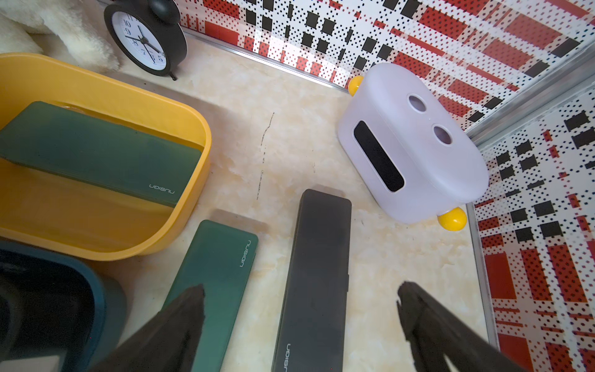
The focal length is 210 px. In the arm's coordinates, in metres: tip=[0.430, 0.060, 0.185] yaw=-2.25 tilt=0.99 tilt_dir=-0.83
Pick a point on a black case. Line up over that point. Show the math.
Black case: pixel (310, 335)
Going straight down, the gripper lands at: (267, 305)
Offset right in the picture ≈ 0.045 m
Offset up in the picture ≈ -0.025 m
Picture right, in the arm's axes = (cos(yaw), sin(yaw)) = (cos(-2.25), sin(-2.25)) = (-0.628, -0.778)
Picture up, in the arm's axes = (-sin(yaw), cos(yaw)) = (0.778, -0.628)
Move = offset right × picture right + offset up × picture up = 0.045 × (-0.628, -0.778) + (-0.025) × (0.778, -0.628) = (-0.048, -0.019) m
Goal = tip + move = (0.430, 0.060) + (-0.048, -0.019) = (0.382, 0.041) m
Distance to move = √((-0.048)² + (-0.019)²) = 0.052 m
Lined up already (within 0.02 m)? 0.052 ≥ 0.02, so no
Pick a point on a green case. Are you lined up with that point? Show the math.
Green case: pixel (54, 140)
Going straight down, the gripper lands at: (267, 305)
Offset right in the picture ≈ -0.252 m
Offset up in the picture ≈ 0.147 m
Picture right, in the arm's axes = (cos(yaw), sin(yaw)) = (cos(-2.25), sin(-2.25)) = (-0.628, -0.778)
Picture up, in the arm's axes = (-sin(yaw), cos(yaw)) = (0.778, -0.628)
Move = offset right × picture right + offset up × picture up = -0.252 × (-0.628, -0.778) + 0.147 × (0.778, -0.628) = (0.273, 0.104) m
Goal = tip + move = (0.430, 0.060) + (0.273, 0.104) = (0.703, 0.164) m
Distance to move = √(0.273² + 0.104²) = 0.292 m
Lined up (within 0.02 m)? 0.292 ≥ 0.02, so no
